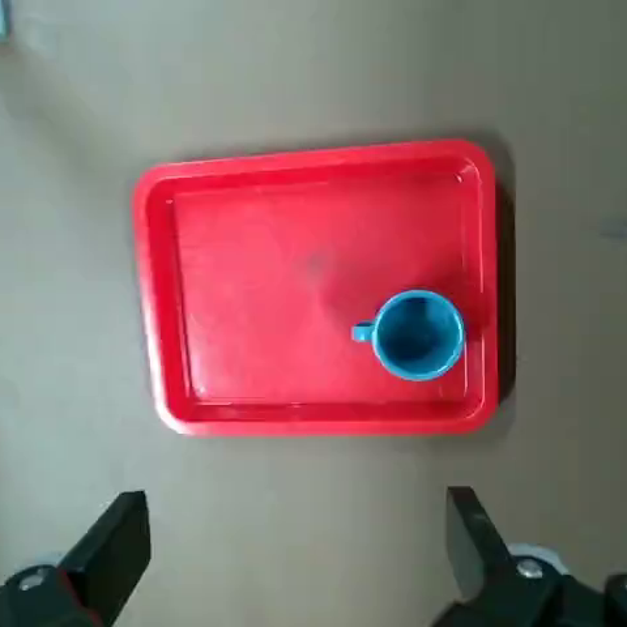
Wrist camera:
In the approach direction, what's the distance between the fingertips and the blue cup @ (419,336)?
Looks like 33.5 cm.
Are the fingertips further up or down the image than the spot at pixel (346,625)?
In the image, the fingertips appear further up.
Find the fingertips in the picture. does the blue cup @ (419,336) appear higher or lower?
In the picture, the blue cup @ (419,336) appears higher than the fingertips.
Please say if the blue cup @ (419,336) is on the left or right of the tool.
The blue cup @ (419,336)? right.
